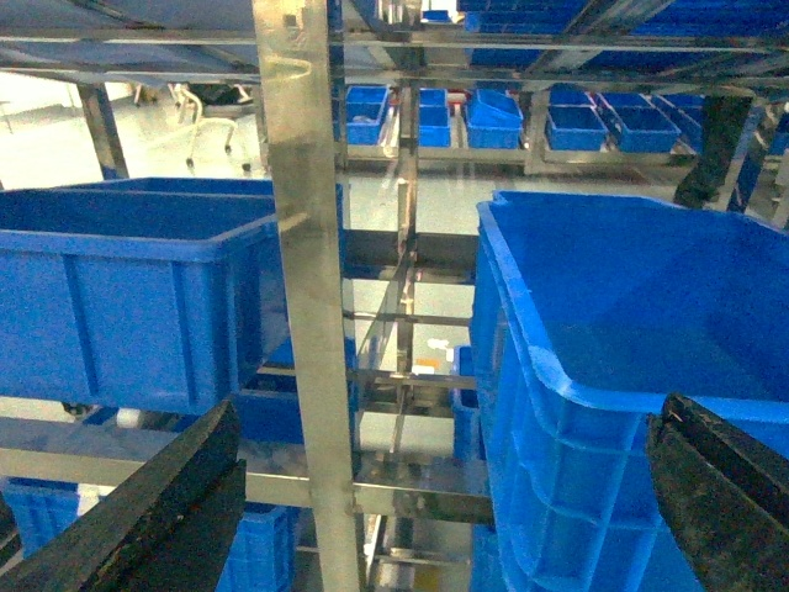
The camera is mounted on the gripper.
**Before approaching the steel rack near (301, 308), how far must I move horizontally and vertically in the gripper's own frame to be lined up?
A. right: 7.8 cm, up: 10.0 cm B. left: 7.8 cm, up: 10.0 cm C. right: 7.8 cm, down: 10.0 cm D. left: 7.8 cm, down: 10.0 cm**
D.

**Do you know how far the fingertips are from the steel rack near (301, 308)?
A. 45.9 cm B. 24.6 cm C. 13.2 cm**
B.

